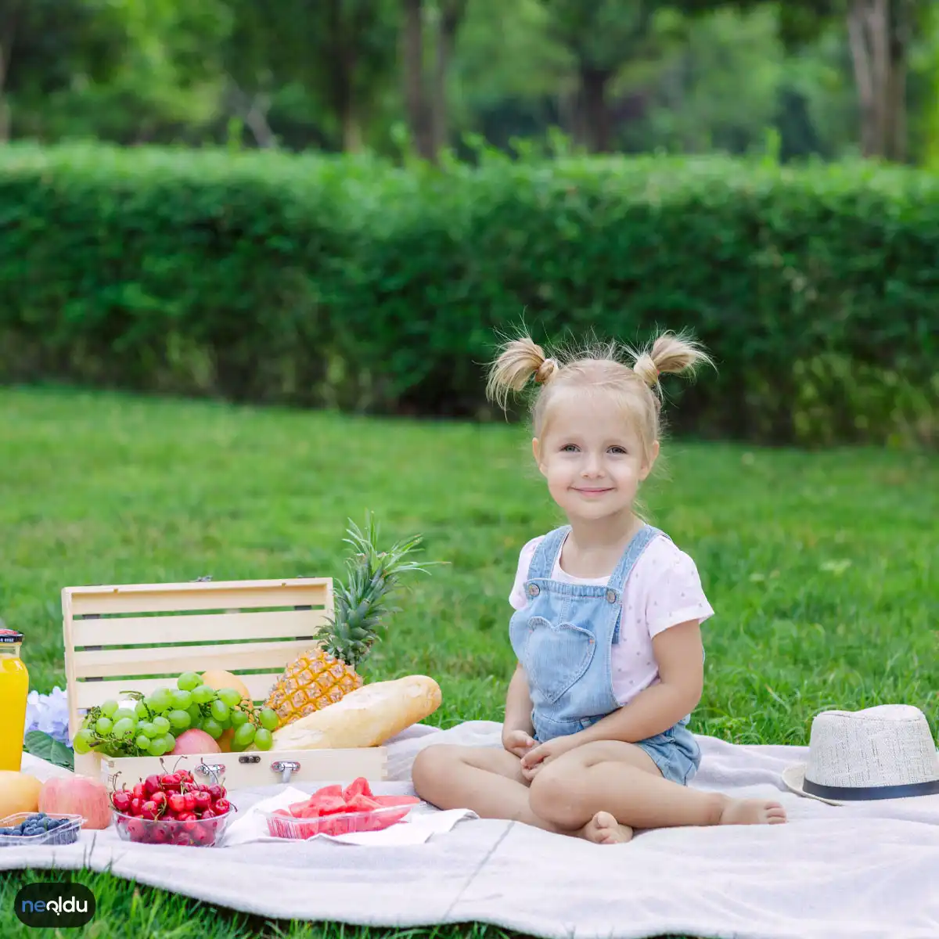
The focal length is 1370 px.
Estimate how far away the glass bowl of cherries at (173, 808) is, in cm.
318.8
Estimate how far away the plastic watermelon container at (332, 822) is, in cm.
328.7
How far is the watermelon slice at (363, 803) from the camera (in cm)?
335.5
